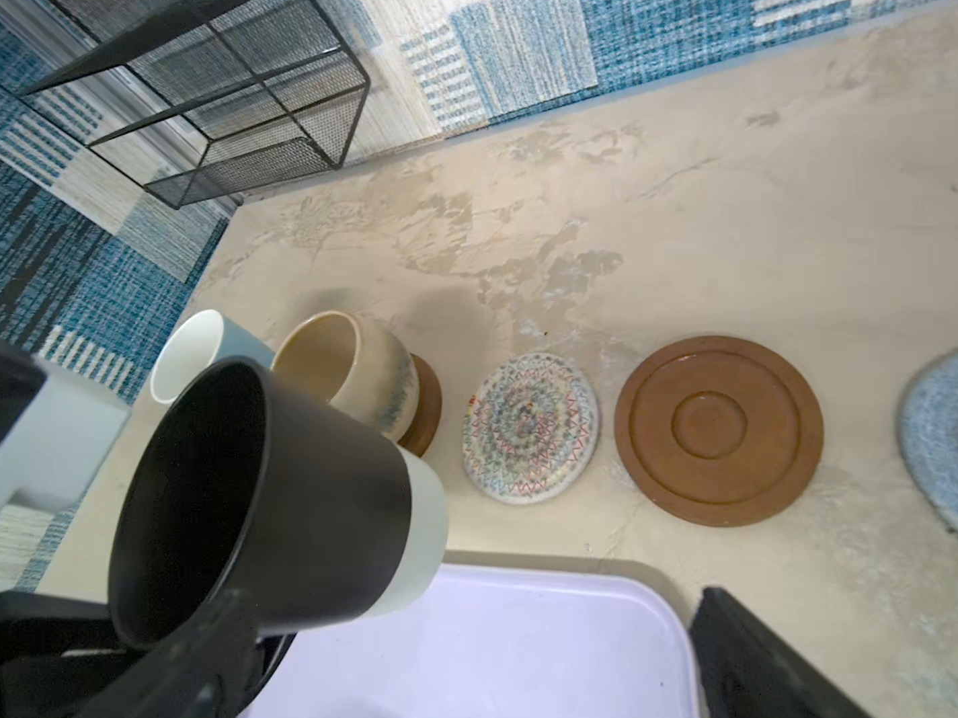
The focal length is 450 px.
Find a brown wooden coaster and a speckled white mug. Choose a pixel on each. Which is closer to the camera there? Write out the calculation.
Brown wooden coaster: at (716, 407), depth ≈ 27.6 cm
Speckled white mug: at (322, 365), depth ≈ 36.6 cm
Depths: 27.6 < 36.6
Closer to the camera: brown wooden coaster
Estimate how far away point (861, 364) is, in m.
0.258
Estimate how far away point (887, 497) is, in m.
0.229
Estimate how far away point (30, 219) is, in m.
0.589
